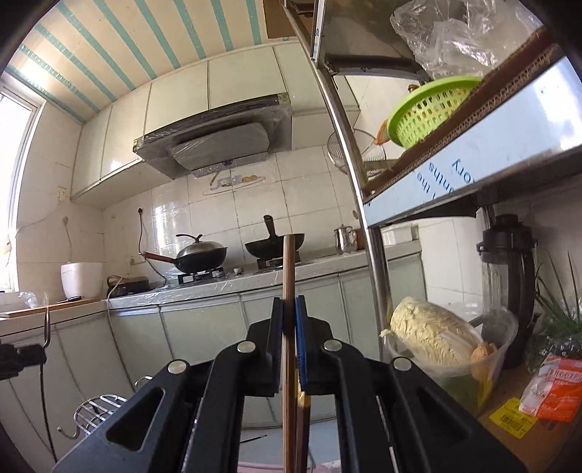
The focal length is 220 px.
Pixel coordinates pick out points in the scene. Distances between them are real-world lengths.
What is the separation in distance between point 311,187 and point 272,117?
0.539 metres

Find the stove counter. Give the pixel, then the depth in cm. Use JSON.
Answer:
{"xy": [254, 280], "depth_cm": 84.8}

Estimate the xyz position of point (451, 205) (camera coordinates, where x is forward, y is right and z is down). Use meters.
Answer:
(0.386, 0.348, -0.091)

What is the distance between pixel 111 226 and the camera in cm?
144.5

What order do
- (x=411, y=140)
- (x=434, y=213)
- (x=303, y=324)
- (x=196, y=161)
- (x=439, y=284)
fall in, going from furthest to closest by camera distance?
(x=196, y=161) > (x=439, y=284) > (x=434, y=213) > (x=411, y=140) > (x=303, y=324)

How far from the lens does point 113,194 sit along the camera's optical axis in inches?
50.60

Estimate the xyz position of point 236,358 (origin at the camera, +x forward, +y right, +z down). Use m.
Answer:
(0.072, -0.019, 0.040)

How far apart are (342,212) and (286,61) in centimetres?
108.6

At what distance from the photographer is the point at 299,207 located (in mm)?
1441

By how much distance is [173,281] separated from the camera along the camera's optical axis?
4.690ft

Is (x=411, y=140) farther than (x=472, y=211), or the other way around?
(x=472, y=211)

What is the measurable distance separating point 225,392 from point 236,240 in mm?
1420

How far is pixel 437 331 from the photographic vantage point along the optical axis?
0.945ft

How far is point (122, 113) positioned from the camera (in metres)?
1.072

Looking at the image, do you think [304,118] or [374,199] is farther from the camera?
[304,118]

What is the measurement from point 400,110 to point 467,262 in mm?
586

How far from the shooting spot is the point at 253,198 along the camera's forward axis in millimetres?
1448

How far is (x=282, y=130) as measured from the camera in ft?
4.048

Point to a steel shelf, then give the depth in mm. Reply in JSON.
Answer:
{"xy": [472, 174], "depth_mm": 121}
